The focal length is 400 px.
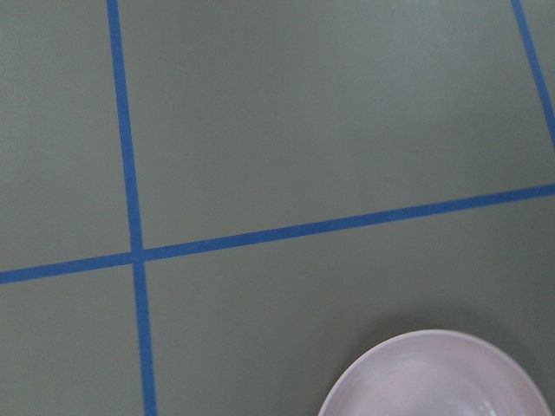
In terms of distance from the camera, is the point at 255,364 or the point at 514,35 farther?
the point at 514,35

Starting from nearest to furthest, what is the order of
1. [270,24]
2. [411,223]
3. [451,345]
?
[451,345]
[411,223]
[270,24]

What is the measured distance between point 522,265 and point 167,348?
32.4 centimetres

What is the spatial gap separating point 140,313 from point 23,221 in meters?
0.13

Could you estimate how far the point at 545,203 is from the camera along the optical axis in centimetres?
37.9

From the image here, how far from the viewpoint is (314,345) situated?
1.128 feet

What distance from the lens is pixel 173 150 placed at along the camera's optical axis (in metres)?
0.37

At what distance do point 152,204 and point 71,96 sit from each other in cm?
12.8

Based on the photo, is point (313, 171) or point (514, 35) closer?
point (313, 171)

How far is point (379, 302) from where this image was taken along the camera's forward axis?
1.159 feet

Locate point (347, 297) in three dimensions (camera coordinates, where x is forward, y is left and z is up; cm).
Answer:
(35.2, -6.1, -7.7)

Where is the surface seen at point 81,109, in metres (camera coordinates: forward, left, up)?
(0.368, 0.180, 0.092)

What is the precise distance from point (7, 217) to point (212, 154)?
18.4cm

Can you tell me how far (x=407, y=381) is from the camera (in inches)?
13.33

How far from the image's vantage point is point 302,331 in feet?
1.13

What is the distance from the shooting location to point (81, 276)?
13.46 inches

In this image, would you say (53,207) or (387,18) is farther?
(387,18)

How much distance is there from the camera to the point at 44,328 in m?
0.33

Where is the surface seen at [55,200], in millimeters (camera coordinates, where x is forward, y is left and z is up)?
(352, 194, 8)

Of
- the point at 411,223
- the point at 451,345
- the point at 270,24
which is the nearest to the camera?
the point at 451,345

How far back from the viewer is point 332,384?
33.9 cm

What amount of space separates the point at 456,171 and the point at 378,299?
143 millimetres

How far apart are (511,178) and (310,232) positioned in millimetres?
200
